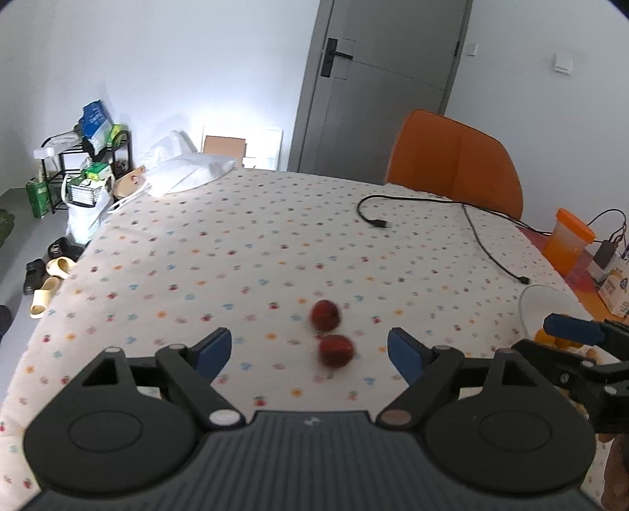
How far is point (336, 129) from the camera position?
1557 mm

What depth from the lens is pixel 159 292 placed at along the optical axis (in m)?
0.223

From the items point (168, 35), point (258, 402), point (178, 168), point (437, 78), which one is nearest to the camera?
point (258, 402)

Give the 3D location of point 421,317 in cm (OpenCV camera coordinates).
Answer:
(10.4, 5.2, 25.9)

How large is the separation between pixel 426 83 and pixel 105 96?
1932mm

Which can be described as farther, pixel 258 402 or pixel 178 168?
pixel 178 168

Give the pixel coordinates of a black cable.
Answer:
[471,228]

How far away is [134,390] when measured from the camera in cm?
6.3

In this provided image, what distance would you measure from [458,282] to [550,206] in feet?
3.053

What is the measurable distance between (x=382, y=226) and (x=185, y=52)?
5.117 feet

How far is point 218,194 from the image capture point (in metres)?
0.377

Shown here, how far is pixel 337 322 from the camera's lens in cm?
22.3

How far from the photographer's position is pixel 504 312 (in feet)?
0.946

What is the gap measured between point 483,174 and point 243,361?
83.8cm

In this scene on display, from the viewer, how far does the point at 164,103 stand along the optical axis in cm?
133.6

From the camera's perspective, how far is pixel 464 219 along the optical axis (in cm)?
48.9

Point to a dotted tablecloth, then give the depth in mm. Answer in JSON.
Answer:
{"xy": [244, 251], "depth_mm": 288}

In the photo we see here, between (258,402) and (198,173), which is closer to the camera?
(258,402)

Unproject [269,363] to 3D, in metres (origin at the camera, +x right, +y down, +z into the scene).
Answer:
(-0.030, 0.070, 0.195)
